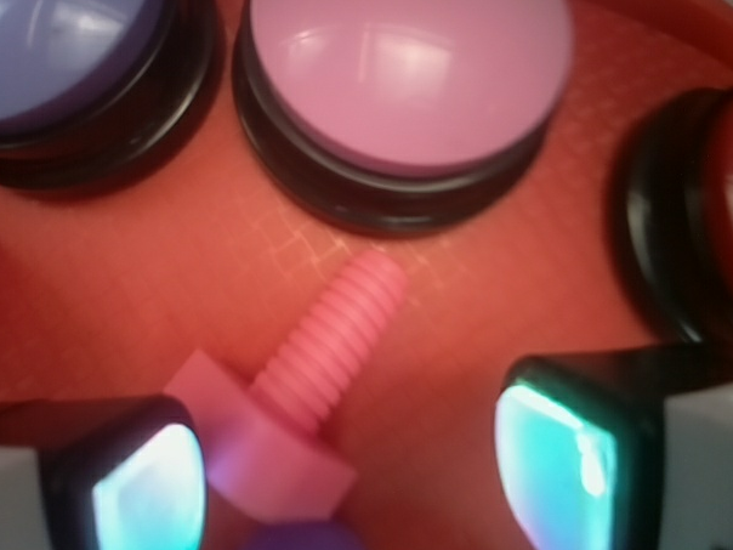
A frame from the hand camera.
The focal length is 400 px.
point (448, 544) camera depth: 10 centimetres.
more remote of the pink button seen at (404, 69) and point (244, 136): Point (244, 136).
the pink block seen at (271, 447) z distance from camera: 8 centimetres.
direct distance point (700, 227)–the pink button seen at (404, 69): 8 centimetres.
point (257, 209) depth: 11 centimetres.
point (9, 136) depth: 8 centimetres.
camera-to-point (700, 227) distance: 9 centimetres.
